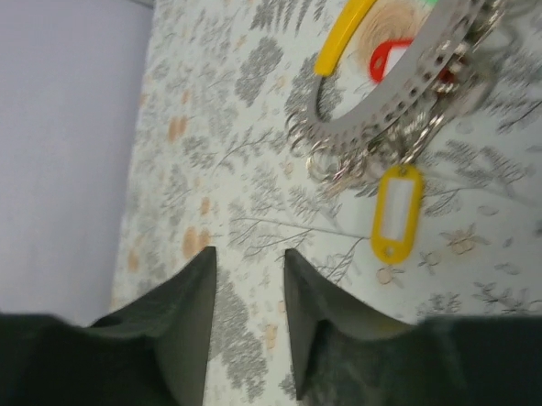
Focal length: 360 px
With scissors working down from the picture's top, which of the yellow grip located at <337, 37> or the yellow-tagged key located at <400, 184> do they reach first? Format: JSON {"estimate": "the yellow grip"}
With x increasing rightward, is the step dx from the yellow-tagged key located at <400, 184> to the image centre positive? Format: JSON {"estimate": "no"}
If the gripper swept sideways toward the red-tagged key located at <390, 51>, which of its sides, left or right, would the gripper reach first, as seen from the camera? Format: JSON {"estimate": "left"}
